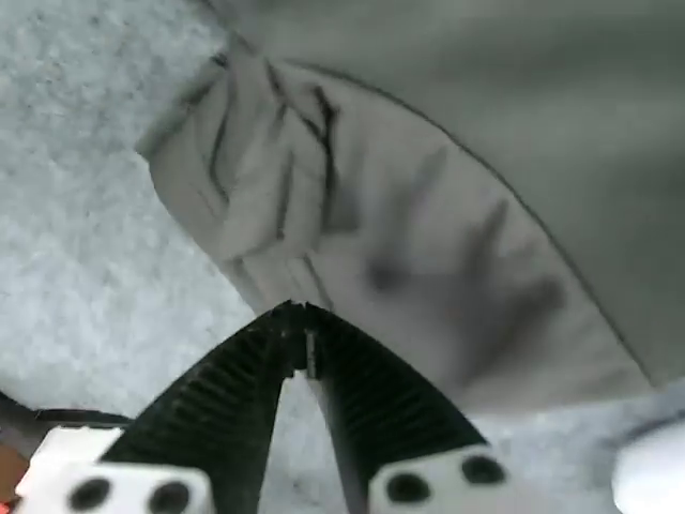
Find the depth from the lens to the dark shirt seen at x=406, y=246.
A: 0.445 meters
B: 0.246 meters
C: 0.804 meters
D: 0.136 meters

D

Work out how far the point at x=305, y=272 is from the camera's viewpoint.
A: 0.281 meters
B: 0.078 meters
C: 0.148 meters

C

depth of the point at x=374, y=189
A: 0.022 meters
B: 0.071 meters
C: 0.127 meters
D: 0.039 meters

C

